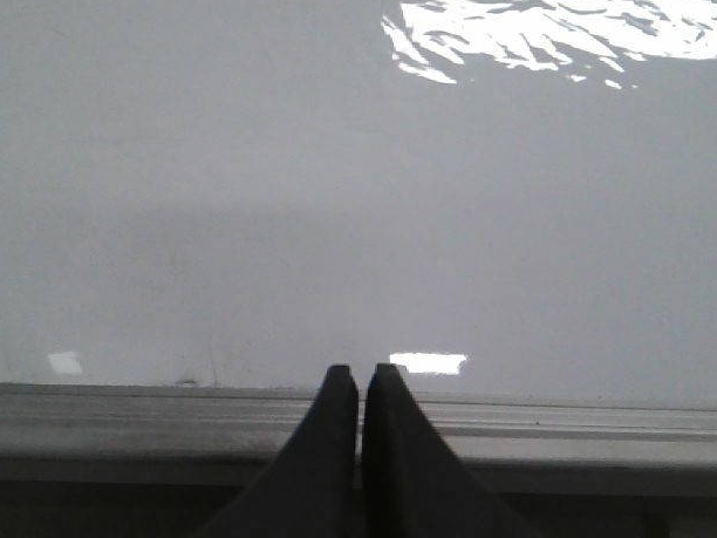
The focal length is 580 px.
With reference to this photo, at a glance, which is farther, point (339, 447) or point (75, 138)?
point (75, 138)

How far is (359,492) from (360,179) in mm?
89

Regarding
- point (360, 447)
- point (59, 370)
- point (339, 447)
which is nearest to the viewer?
point (339, 447)

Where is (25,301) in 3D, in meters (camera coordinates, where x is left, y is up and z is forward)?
(0.093, -0.009, 0.163)

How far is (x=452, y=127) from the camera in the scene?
169 mm

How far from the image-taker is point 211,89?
16.8cm

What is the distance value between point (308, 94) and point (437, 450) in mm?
118

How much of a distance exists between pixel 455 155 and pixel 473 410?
0.07 m

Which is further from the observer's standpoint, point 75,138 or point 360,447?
point 75,138

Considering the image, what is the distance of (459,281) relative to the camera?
0.545ft

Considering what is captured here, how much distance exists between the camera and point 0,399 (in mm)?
158

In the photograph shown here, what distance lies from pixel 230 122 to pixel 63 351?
79mm

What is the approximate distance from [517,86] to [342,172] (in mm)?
59

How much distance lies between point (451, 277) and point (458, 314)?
0.01 m

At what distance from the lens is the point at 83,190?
165 mm

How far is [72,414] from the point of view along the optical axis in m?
0.16

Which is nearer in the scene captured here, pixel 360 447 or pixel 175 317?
pixel 360 447

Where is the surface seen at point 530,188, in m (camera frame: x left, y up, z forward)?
(-0.050, 0.024, 0.168)

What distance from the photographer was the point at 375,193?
0.17m

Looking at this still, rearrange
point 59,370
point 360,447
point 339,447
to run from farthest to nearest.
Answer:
point 59,370 > point 360,447 > point 339,447

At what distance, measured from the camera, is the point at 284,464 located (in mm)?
79

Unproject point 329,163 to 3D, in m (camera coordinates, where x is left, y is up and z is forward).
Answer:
(0.008, 0.031, 0.167)

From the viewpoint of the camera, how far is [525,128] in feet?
0.56
